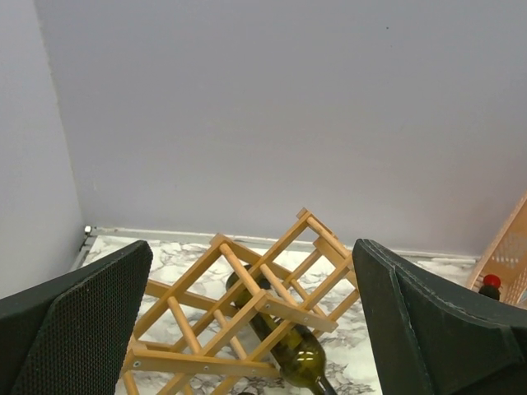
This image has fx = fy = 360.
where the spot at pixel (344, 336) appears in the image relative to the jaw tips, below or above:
below
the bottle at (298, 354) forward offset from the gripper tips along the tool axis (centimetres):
8.0
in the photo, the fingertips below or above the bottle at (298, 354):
above
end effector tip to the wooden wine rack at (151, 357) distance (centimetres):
26.2
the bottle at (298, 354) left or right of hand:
right
